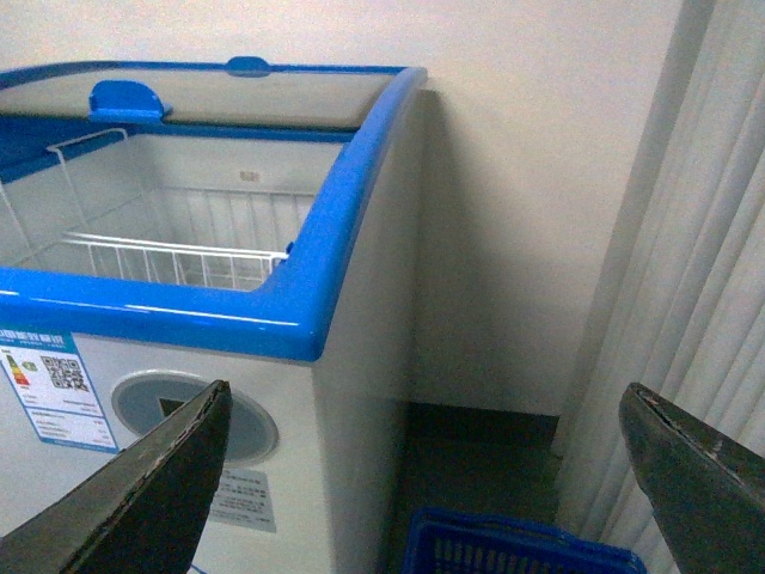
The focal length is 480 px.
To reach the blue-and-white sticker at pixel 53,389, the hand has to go left.
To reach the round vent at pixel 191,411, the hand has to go left.
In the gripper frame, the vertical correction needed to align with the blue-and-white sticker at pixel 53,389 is 5.5in down.
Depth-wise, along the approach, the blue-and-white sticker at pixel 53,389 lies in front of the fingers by 6.3in.
